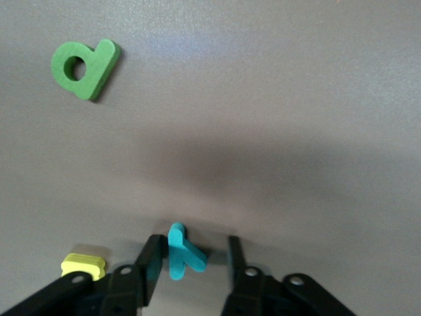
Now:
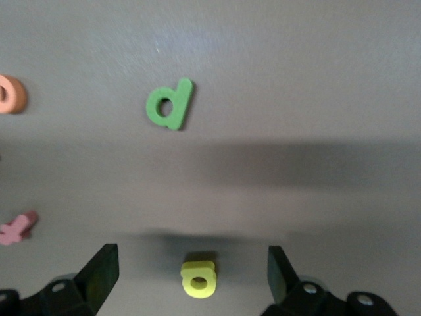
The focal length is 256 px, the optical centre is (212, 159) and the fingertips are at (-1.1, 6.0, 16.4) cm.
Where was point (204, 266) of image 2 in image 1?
[91, 263]
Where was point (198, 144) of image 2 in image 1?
[115, 123]
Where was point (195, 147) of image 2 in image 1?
[109, 125]
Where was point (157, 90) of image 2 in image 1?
[70, 44]
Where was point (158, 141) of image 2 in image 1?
[61, 108]
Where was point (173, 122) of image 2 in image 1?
[84, 90]
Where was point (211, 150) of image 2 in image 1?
[131, 133]
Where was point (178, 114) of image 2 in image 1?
[91, 82]
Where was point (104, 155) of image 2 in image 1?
out of view
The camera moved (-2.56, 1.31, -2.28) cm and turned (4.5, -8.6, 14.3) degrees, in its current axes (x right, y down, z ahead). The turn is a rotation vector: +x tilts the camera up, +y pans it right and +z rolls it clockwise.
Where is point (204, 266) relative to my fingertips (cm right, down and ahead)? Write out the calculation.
In image 1: (91, 263)
Lens distortion: small
With the camera's turn undone = (91, 263) rotated by (-4.5, 8.6, -14.3) degrees = (162, 303)
Shift in x = 162 - 204 = -42 px
Pixels from centre = 162 - 212 = -50 px
Depth = (focal length · move right - pixels from centre · move ahead) / shift = (256 · (-2.56) - (-50) · (-2.28)) / (-42) = (-655.36 - 114) / (-42) = -769.36 / (-42) = 18.3 cm
Right of the camera ≈ -0.5 cm
Down from the camera ≈ 7.8 cm
From the fingertips = (right, down, depth) - fingertips = (-0.5, 7.8, 18.3) - (-1.1, 6.0, 16.4) = (0.6, 1.8, 1.9) cm
Would closing now pinch that exact spot? no
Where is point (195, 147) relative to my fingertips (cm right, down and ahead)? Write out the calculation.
In image 1: (109, 125)
Lens distortion: small
With the camera's turn undone = (109, 125) rotated by (-4.5, 8.6, -14.3) degrees = (149, 167)
Shift in x = 149 - 195 = -46 px
Pixels from centre = 149 - 212 = -63 px
Depth = (focal length · move right - pixels from centre · move ahead) / shift = (256 · (-2.56) - (-63) · (-2.28)) / (-46) = (-655.36 - 143.64) / (-46) = -799 / (-46) = 17.4 cm
Right of the camera = (x - centre x) · depth / focal length = (195 - 212) · 17.4 / 256 = -1.2 cm
Down from the camera = (y - centre y) · depth / focal length = (147 - 159) · 17.4 / 256 = -0.8 cm
From the fingertips = (right, down, depth) - fingertips = (-1.2, -0.8, 17.4) - (-1.1, 6.0, 16.4) = (-0.1, -6.8, 1.0) cm
Would closing now pinch that exact spot? no
